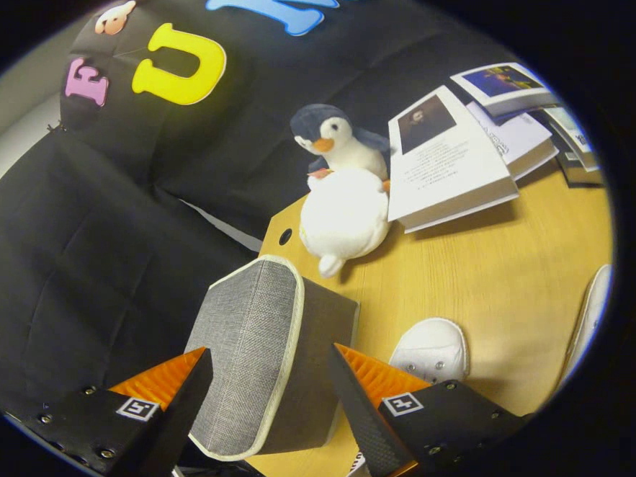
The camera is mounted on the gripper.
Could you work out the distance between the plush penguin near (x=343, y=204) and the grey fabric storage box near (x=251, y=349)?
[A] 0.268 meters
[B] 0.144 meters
[A]
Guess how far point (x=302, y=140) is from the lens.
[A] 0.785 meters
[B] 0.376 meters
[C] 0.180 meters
[B]
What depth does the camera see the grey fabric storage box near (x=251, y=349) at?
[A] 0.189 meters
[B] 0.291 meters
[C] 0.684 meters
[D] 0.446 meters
[A]
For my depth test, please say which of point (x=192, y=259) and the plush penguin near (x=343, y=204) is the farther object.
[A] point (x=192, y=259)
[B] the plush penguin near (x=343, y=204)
[A]
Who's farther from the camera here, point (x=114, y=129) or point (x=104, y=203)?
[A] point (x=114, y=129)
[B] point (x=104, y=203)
[B]
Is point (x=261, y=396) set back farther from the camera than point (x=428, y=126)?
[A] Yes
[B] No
[B]
